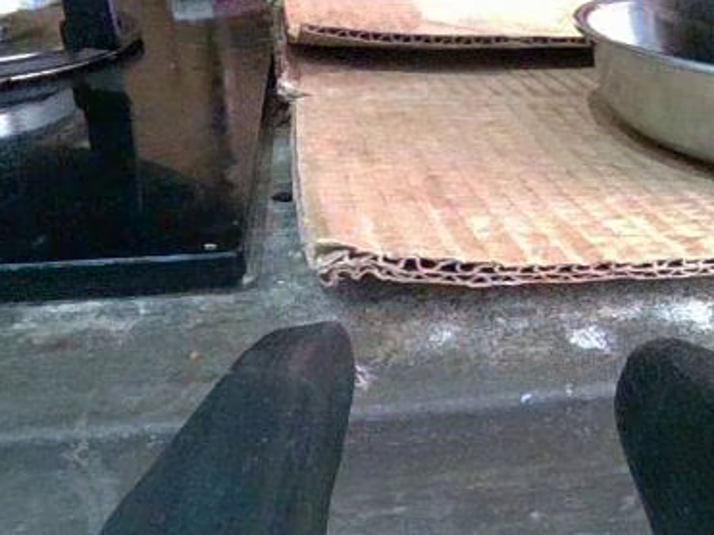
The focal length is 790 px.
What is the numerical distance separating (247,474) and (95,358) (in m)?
0.094

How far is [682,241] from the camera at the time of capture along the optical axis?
0.548 feet

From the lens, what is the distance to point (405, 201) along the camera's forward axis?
0.192 meters

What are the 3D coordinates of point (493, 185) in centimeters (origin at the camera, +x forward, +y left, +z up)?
(20.3, -3.6, 2.1)

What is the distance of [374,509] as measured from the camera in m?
0.148

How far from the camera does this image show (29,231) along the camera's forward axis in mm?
187

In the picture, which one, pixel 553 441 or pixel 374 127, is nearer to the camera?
pixel 553 441

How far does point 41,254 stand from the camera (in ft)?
0.573

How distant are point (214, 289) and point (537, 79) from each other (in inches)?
7.42

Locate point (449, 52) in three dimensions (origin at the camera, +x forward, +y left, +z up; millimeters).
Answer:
(347, -41, 95)

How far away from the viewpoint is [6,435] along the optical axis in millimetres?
136

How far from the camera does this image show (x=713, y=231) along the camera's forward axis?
0.172 m

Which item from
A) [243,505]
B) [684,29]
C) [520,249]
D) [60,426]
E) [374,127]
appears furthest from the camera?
[374,127]

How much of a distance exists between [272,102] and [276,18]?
12.0cm

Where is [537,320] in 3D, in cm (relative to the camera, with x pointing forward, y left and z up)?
(15.7, -3.7, -1.1)

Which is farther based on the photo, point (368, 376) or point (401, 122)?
point (401, 122)

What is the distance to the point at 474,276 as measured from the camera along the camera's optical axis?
0.154 m

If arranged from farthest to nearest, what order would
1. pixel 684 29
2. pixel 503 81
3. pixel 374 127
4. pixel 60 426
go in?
pixel 503 81 → pixel 374 127 → pixel 684 29 → pixel 60 426

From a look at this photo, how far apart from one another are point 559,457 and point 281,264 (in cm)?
7.5

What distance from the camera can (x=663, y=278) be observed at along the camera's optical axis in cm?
16.6

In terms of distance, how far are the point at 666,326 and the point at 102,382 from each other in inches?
4.28

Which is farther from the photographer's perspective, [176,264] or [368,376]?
[176,264]

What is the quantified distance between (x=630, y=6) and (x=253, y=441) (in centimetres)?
25.1
